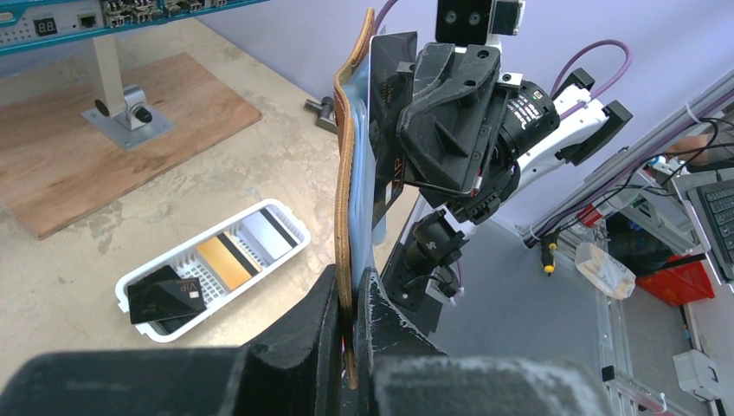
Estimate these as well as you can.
Planning a pinch grasp on the thin credit card at column 169, row 299: how wide is it?
2.0 in

In this picture, how far from the camera is the white tray?
21.1 in

